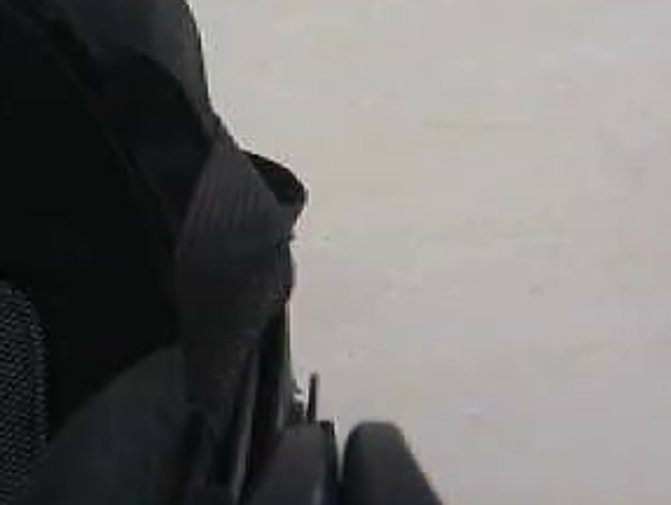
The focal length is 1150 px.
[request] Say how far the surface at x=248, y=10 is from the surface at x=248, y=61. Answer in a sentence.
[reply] The distance from the surface at x=248, y=10 to the surface at x=248, y=61 is 2.1 inches.
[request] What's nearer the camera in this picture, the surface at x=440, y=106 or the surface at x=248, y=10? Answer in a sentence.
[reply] Of the surface at x=440, y=106 and the surface at x=248, y=10, the one in front from the camera's view is the surface at x=440, y=106.
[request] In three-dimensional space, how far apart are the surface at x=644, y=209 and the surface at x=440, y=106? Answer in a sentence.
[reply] The actual distance between the surface at x=644, y=209 and the surface at x=440, y=106 is close to 4.2 inches.
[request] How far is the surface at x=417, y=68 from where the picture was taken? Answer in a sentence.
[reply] The z-distance from the camera to the surface at x=417, y=68 is 19.7 inches.
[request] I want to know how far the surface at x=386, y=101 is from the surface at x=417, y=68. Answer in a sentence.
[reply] Going straight from the surface at x=386, y=101 to the surface at x=417, y=68 covers 1.1 inches.
